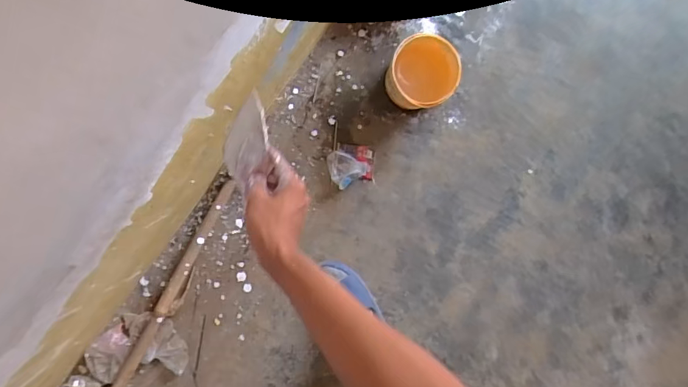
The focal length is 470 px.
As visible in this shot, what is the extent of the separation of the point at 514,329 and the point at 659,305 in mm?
414

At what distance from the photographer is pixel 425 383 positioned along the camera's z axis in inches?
14.37

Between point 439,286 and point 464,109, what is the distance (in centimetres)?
46.9

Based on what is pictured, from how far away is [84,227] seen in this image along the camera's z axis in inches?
22.24

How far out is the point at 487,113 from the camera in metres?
1.221

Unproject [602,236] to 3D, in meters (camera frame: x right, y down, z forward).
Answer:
(0.689, 0.114, 1.256)

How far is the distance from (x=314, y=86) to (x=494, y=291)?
0.718 metres

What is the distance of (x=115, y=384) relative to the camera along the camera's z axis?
1.183m

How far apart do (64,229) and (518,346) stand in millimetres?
1168

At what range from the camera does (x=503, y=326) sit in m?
1.280

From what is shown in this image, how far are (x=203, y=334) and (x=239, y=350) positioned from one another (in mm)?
103

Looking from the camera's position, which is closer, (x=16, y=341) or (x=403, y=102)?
(x=16, y=341)

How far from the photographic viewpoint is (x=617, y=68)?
1.204 metres

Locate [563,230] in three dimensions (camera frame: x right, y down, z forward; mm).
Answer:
(588, 99, 1261)

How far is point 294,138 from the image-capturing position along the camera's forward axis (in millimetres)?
1207

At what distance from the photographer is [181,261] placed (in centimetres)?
118.9

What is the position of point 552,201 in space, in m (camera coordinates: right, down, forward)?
(0.559, 0.020, 1.263)

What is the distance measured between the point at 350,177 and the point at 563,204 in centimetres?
57.5

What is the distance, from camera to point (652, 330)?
4.262 feet

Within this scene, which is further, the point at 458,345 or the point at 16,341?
the point at 458,345

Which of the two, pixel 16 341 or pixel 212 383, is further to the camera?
pixel 212 383
